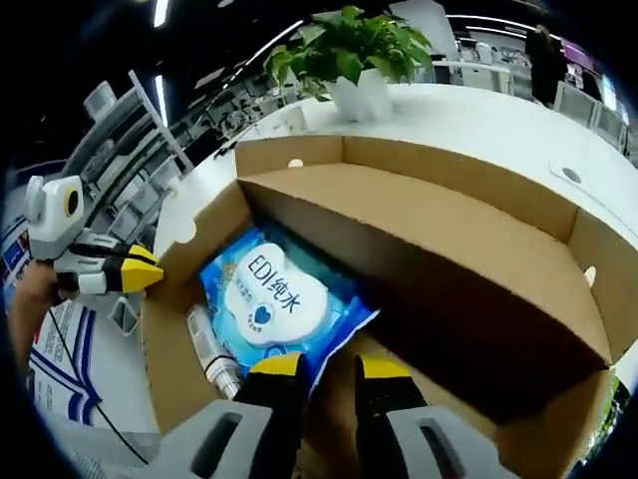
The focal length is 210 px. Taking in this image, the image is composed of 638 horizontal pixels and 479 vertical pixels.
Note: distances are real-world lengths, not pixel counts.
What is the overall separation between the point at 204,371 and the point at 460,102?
742 mm

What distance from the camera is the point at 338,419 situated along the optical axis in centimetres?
11.0

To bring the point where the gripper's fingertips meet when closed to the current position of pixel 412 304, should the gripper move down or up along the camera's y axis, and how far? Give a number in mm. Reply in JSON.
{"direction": "up", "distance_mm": 31}

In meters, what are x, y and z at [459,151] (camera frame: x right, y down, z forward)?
(0.193, -0.156, 0.241)

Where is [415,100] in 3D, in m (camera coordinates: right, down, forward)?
(0.255, -0.462, 0.460)

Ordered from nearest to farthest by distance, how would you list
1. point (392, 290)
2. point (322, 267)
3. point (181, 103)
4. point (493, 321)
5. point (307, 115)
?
point (493, 321)
point (392, 290)
point (322, 267)
point (307, 115)
point (181, 103)

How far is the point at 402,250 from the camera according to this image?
0.258ft

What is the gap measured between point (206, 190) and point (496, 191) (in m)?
0.688

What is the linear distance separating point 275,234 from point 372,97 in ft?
1.336

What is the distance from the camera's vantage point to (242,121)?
4.352 m

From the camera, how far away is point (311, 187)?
14.1 centimetres

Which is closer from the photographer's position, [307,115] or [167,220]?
[167,220]

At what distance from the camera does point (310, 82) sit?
36.8cm

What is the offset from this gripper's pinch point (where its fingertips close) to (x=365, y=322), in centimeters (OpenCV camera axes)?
(0.9, -1.8, -1.5)

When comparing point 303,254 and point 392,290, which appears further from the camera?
point 303,254

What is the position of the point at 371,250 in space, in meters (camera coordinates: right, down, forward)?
(0.020, -0.002, 0.097)

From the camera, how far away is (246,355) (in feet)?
0.438

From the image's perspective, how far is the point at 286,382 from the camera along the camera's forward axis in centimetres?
8.0

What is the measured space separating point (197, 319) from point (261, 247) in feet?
0.325

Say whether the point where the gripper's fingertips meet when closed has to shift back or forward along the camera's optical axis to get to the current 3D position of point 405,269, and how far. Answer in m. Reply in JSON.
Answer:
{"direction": "back", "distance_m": 0.042}

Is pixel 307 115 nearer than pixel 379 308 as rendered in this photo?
No

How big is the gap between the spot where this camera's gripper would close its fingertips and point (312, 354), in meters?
0.023

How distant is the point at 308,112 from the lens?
0.747 meters

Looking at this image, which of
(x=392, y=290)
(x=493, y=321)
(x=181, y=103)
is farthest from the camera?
(x=181, y=103)

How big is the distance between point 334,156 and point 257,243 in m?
0.156

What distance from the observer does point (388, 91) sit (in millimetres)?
384

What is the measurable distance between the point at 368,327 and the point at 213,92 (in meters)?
6.547
